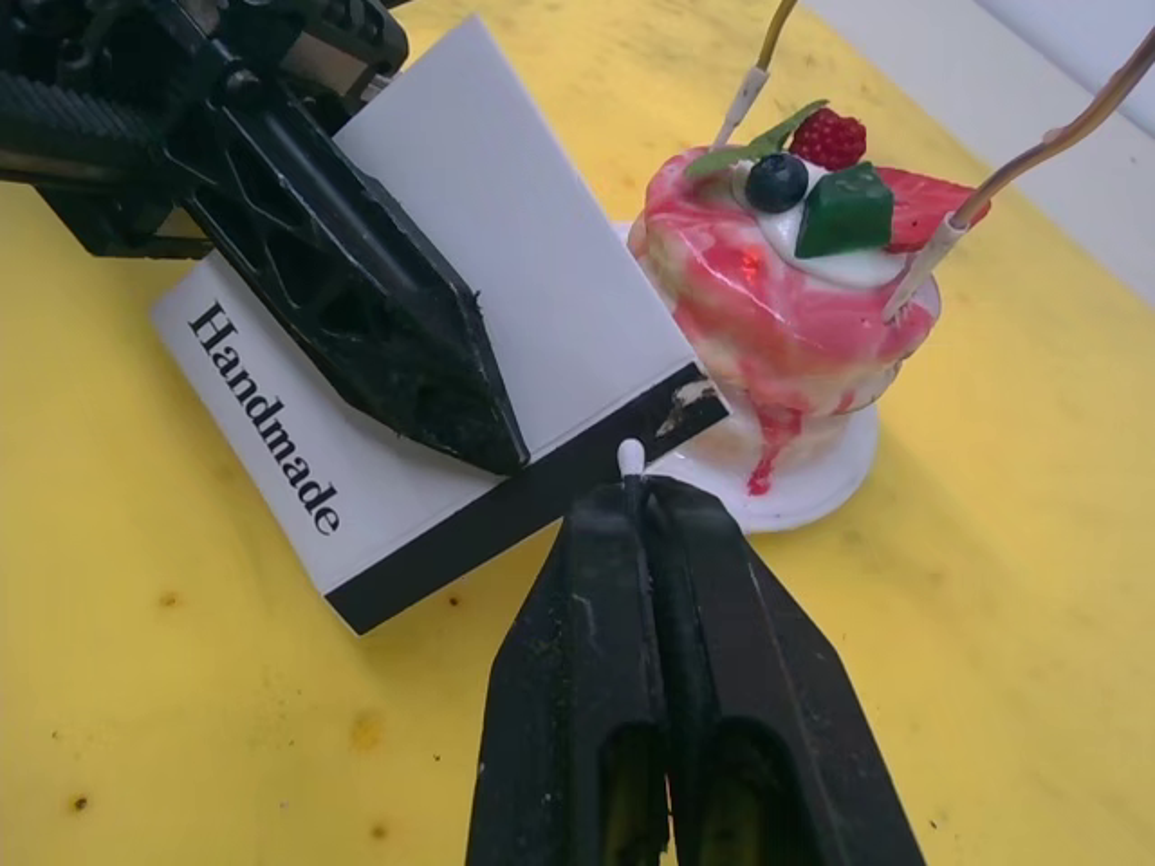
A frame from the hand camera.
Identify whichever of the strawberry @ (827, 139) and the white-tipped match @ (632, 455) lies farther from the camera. The strawberry.
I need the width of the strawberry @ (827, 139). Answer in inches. About 0.7 in.
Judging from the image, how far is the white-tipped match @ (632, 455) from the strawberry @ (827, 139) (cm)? About 11.5 cm.
